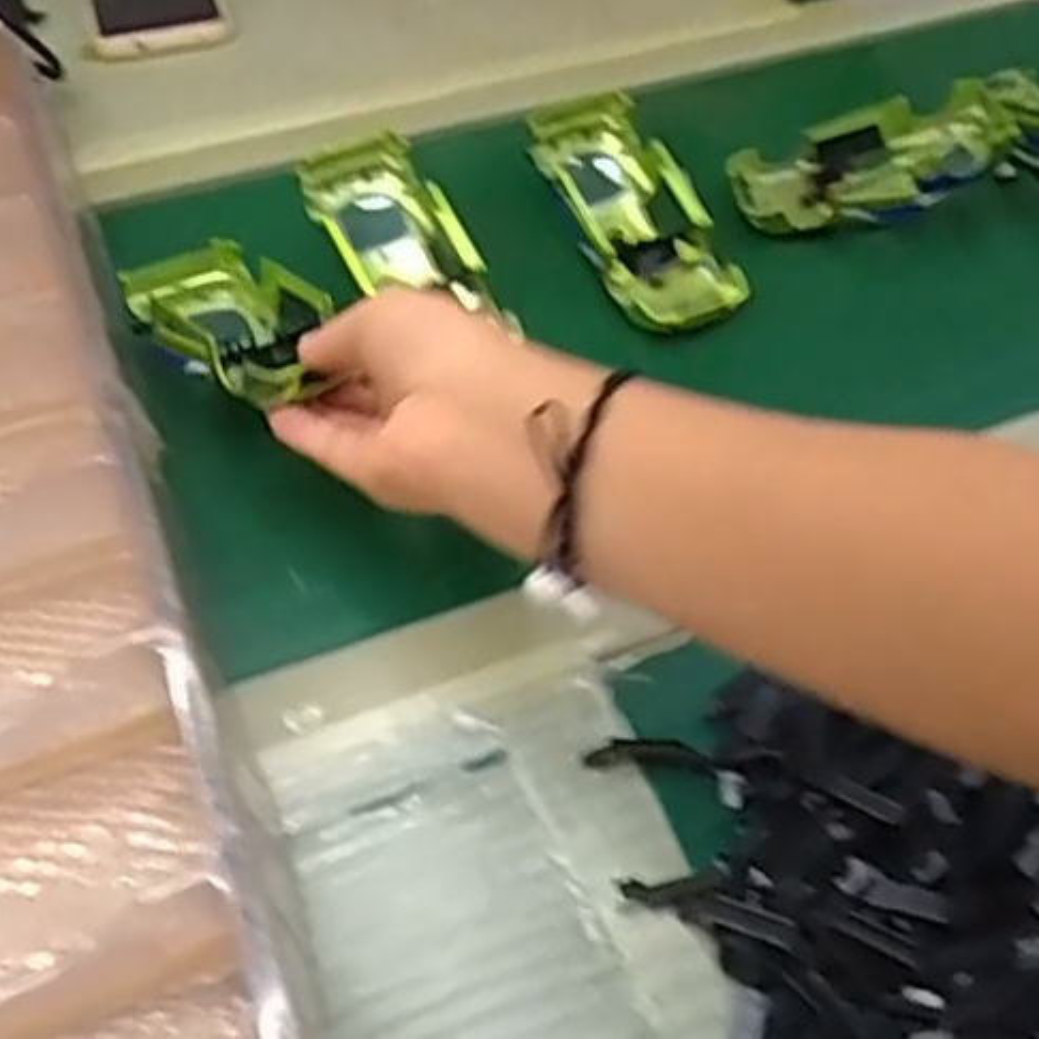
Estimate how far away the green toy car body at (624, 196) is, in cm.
55.3
